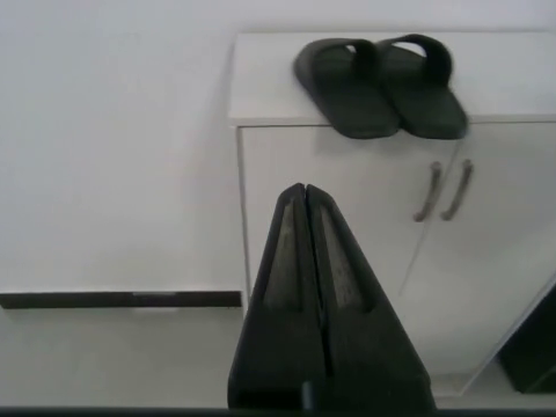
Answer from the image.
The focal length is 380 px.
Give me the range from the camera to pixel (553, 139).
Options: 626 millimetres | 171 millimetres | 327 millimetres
327 millimetres
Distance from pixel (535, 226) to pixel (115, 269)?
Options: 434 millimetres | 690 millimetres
690 millimetres
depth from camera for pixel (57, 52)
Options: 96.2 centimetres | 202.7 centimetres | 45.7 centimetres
45.7 centimetres
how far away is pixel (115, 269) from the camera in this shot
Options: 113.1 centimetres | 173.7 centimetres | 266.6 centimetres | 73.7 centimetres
73.7 centimetres
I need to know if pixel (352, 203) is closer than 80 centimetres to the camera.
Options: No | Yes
Yes
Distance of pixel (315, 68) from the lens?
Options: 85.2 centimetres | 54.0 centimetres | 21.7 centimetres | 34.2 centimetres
34.2 centimetres
